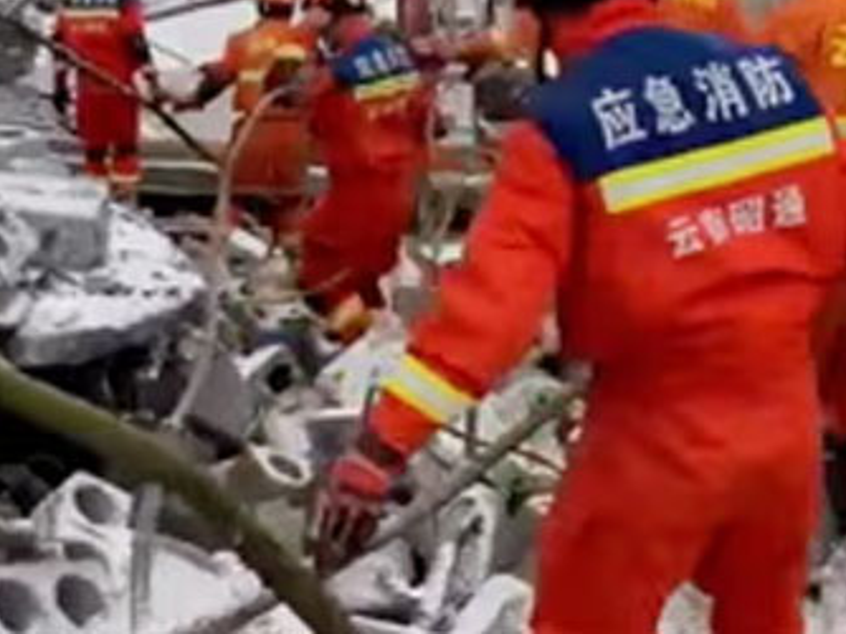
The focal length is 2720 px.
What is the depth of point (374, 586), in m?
5.418
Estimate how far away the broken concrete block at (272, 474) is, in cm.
612.9
